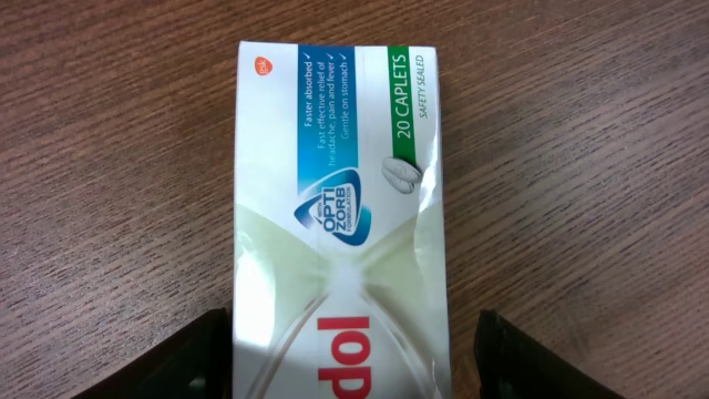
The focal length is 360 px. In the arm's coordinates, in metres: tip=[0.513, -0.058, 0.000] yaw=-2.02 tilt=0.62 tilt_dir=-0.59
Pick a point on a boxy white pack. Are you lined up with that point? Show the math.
Boxy white pack: at (340, 310)
Where the gripper would land, going straight down: (351, 327)
Gap right in the image ≈ -0.004 m
Gap up in the image ≈ 0.006 m
Image right, in the arm's axes = (cos(yaw), sin(yaw)) = (cos(-2.02), sin(-2.02)) = (-0.434, -0.901)
Image up, in the arm's axes = (-sin(yaw), cos(yaw)) = (0.901, -0.434)
Move = gap right * image right + gap up * image up = -0.004 * (-0.434, -0.901) + 0.006 * (0.901, -0.434) = (0.007, 0.001) m
Goal = tip + move = (0.513, -0.058) + (0.007, 0.001) = (0.520, -0.057) m
Distance to move = sqrt(0.007^2 + 0.001^2) = 0.007 m
Lined up (within 0.02 m)? 0.007 < 0.02, so yes
